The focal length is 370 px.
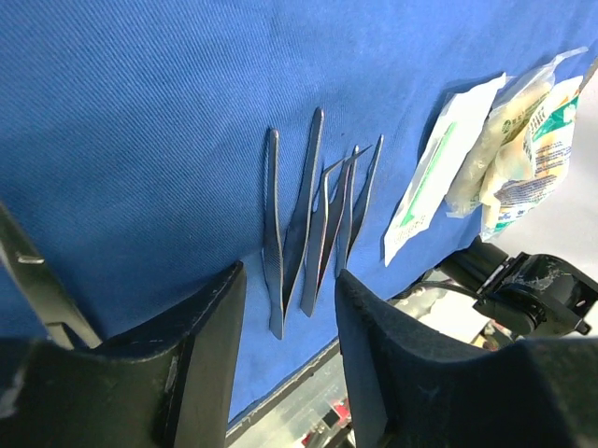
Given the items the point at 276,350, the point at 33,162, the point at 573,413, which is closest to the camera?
the point at 573,413

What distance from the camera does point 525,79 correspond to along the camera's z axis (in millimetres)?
223

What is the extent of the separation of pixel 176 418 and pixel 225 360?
0.045m

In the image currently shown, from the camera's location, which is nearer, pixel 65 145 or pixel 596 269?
pixel 65 145

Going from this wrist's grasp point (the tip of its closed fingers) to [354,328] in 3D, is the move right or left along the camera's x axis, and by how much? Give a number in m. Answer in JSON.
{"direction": "right", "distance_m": 0.019}

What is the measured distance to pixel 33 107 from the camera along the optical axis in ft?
0.211

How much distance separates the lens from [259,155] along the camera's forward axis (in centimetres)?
11.2

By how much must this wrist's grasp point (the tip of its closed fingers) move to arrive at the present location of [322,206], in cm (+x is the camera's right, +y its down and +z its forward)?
(1.5, -2.7, 0.7)

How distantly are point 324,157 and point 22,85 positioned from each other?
0.097 m

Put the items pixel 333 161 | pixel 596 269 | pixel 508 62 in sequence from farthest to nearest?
pixel 596 269 → pixel 508 62 → pixel 333 161

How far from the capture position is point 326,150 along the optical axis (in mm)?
137

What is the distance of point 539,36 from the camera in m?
0.206

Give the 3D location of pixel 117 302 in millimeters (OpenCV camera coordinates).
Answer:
(-52, 23, 109)

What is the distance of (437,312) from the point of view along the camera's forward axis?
0.831m

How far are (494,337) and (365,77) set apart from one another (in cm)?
321.0

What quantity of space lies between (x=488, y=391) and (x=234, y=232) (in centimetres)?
10.0

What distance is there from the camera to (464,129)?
20.3cm

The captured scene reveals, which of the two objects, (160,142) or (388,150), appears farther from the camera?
(388,150)

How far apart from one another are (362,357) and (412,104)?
0.374ft

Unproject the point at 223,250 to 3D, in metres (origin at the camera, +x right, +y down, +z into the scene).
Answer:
(-0.024, 0.009, 0.131)

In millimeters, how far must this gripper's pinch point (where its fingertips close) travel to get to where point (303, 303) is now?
70

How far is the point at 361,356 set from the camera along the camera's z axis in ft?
0.299

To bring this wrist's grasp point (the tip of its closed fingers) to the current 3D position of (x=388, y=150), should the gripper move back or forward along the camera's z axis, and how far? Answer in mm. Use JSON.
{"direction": "forward", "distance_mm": 21}

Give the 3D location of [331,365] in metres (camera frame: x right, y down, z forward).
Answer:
(0.047, 0.168, 0.441)

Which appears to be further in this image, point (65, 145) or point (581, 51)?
point (581, 51)

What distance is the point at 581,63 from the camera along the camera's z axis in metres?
0.303

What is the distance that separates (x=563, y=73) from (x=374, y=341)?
31.9 cm
